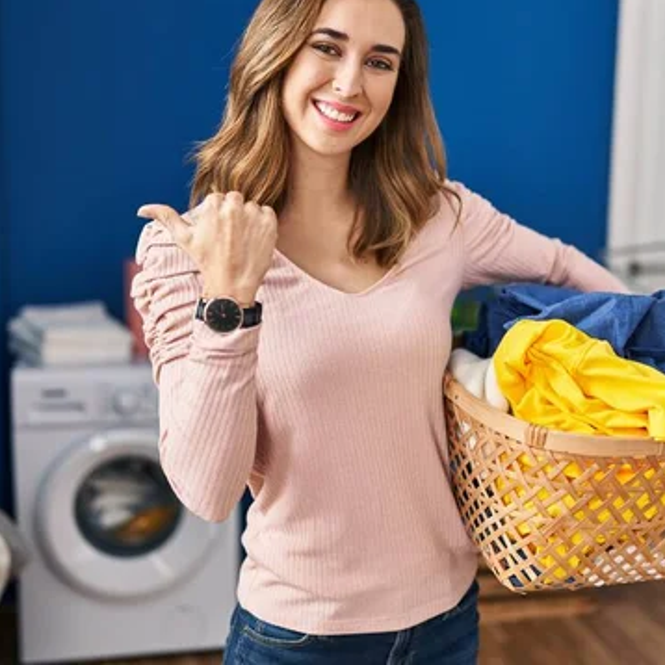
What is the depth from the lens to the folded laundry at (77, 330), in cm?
314.6
